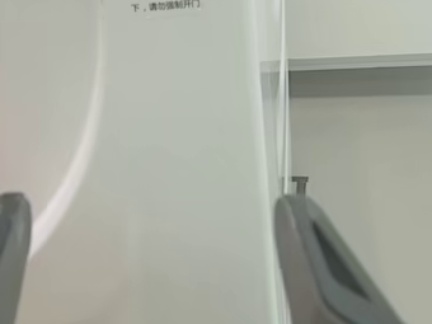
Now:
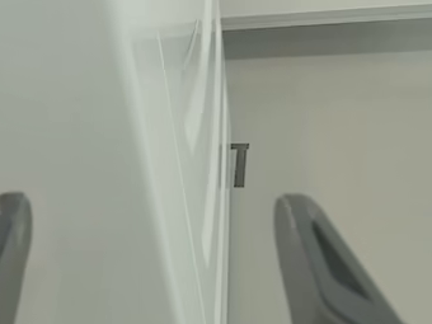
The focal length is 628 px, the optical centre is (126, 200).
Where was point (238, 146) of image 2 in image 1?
[298, 179]
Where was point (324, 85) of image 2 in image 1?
[380, 123]
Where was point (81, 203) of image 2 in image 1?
[206, 214]
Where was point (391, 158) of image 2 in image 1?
out of view
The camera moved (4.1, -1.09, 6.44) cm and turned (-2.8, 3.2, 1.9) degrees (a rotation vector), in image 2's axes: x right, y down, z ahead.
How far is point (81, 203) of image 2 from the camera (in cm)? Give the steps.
In image 1: (206, 214)
Lens distortion: small
With the camera's turn undone = (206, 214) rotated by (2.8, -3.2, -1.9) degrees = (170, 181)
Shift in x = 170 - 81 = 89 px
Pixels from centre = 170 - 126 = 44 px
Depth = (focal length * move right - pixels from centre * move ahead) / shift = (628 * 4.1 - 44 * 6.44) / 89 = (2574.8 - 283.36) / 89 = 2291.44 / 89 = 25.7 cm
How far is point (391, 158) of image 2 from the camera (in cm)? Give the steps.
In image 1: out of view, so can't triangulate
Estimated depth ≈ 70.8 cm
